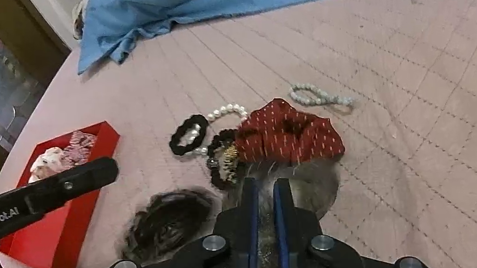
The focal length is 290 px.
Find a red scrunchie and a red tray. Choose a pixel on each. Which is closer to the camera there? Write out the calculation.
Red scrunchie: at (280, 133), depth ≈ 24.7 cm
Red tray: at (49, 244), depth ≈ 29.1 cm
Comparison: 24.7 < 29.1
Closer to the camera: red scrunchie
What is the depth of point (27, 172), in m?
0.394
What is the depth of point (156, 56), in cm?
52.2
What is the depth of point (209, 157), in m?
0.283
